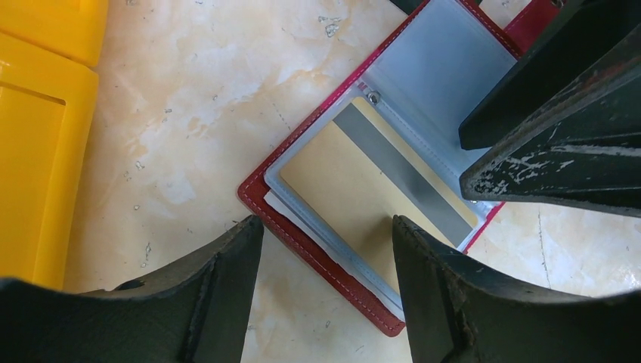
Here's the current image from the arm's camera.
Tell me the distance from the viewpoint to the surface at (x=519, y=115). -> 14.2 cm.
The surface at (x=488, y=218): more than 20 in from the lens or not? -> No.
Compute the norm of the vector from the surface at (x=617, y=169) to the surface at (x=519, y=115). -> 4.6 cm.
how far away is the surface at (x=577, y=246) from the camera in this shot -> 17.8 cm.
